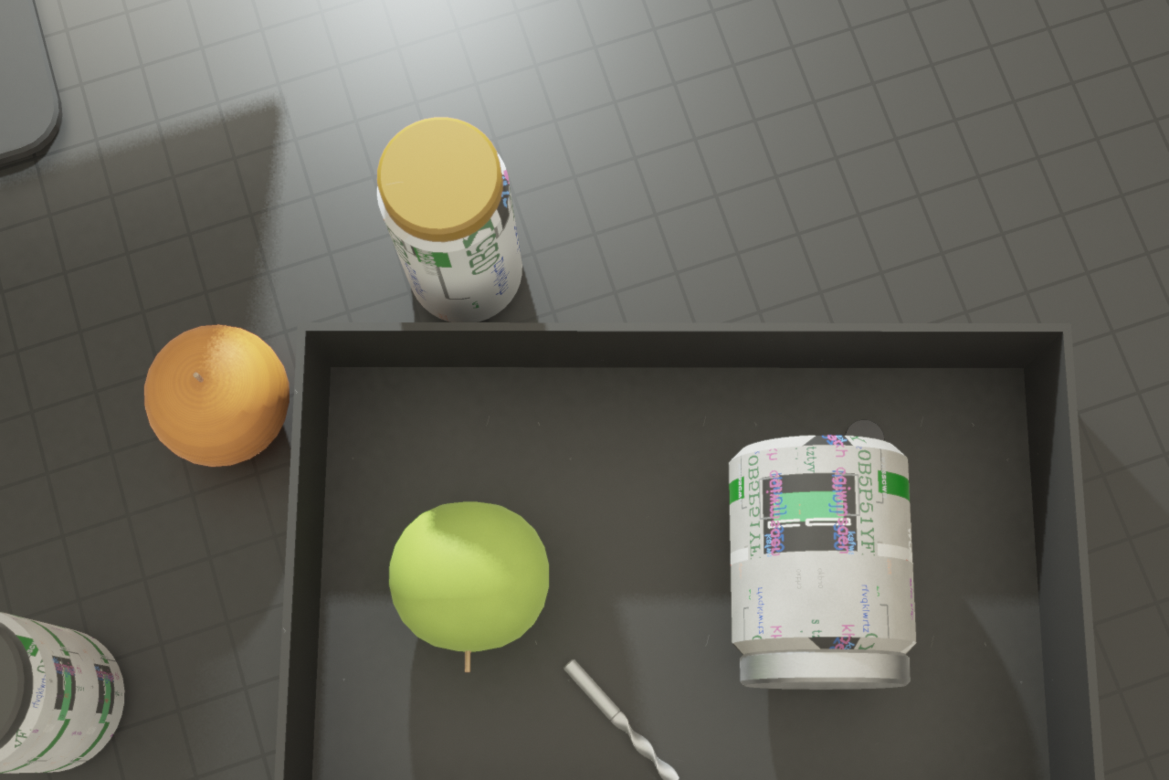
distance from camera to the jar at (451, 218)? I need it in metres. Just the number.
0.691

Depth reading at point (456, 443)? I need it in metres. Just the number.
0.811

Looking at this photo, what's the depth of point (847, 38)? I need it in metres. Just the number.
0.867

What depth does the camera see point (131, 732) at? I need it in metres. Just the number.
0.780

Compute the depth of point (819, 431) in camera coordinates. I need it in metres. Just the number.
0.810

Let me know the depth of point (173, 604). I need it in metres. Just the number.
0.796

How far apart, point to point, are the jar at (451, 218) and point (131, 732)? I need it in metres. Just the number.
0.318

How far would I have to move to get from point (627, 411) to point (819, 431) in a straight line? I need it in metres. Just the number.
0.102

